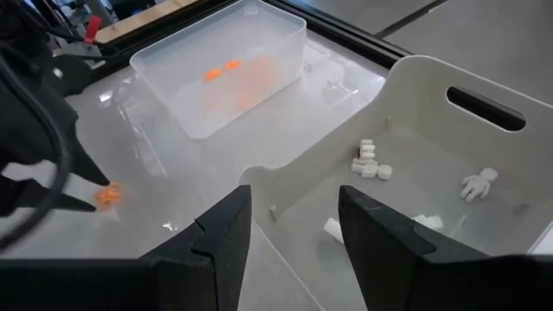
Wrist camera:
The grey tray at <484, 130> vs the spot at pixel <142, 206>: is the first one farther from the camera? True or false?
False.
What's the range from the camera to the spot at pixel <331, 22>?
41.2cm or so.
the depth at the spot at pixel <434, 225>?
20.7cm.
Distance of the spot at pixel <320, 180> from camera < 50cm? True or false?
True.
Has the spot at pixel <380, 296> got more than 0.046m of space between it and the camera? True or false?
True.
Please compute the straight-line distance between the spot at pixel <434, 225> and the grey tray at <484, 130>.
Around 8.6cm, point to point.
